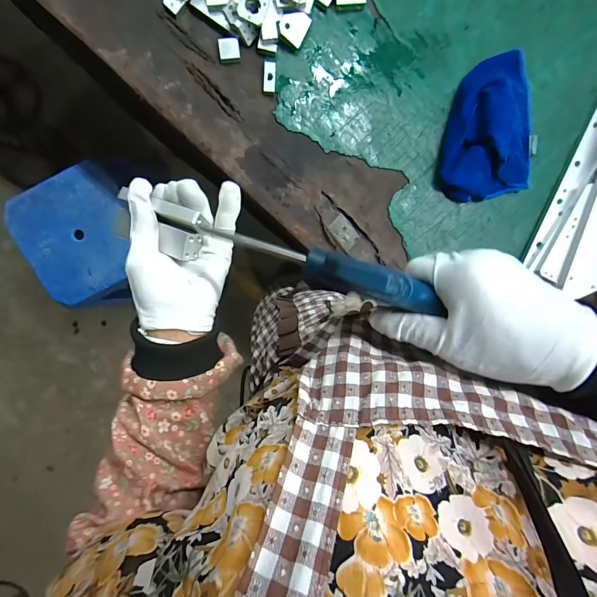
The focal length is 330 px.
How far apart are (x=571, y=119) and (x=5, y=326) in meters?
1.654

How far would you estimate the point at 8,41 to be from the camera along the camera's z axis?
1.053 m

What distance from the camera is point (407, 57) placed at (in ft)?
1.523

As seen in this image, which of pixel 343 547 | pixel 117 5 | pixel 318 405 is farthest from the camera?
pixel 117 5

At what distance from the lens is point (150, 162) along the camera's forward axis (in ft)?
3.515

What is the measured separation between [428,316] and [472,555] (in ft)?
0.400

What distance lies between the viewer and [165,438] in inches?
10.94

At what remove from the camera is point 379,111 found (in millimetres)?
472

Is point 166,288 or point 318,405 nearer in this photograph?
point 318,405

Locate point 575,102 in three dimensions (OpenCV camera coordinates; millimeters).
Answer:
(408, -288, 493)

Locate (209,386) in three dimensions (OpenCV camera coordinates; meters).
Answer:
(-0.075, 0.074, 0.282)

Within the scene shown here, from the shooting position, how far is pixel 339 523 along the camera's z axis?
0.499 feet

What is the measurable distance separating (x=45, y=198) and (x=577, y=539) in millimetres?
969

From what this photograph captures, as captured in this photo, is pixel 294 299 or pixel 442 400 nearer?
pixel 442 400

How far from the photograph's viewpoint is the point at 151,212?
290mm

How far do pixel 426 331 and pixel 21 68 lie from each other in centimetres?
149.4

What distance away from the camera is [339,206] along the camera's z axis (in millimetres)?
482

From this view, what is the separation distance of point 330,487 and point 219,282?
197 mm

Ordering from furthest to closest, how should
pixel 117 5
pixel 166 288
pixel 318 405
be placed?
1. pixel 117 5
2. pixel 166 288
3. pixel 318 405

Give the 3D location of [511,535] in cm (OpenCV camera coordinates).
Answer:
(10.1, 11.2, 15.9)

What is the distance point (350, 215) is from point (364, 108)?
5.85 inches

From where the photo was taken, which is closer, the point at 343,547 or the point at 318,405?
the point at 343,547

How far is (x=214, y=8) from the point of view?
427mm
